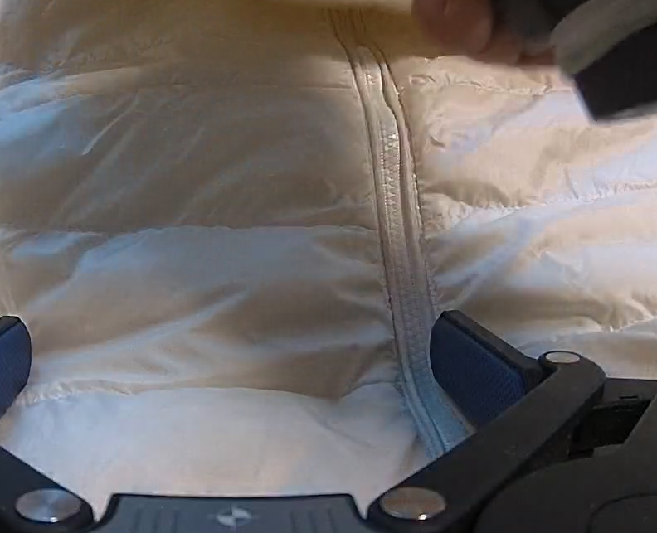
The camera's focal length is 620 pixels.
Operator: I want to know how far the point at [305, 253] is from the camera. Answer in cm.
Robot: 16.6
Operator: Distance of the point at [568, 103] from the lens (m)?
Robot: 0.217
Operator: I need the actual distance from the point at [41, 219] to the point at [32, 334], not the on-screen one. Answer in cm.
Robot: 3.5
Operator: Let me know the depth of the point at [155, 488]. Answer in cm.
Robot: 12.7
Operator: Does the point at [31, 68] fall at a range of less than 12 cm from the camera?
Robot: no
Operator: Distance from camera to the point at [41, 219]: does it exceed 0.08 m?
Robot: yes
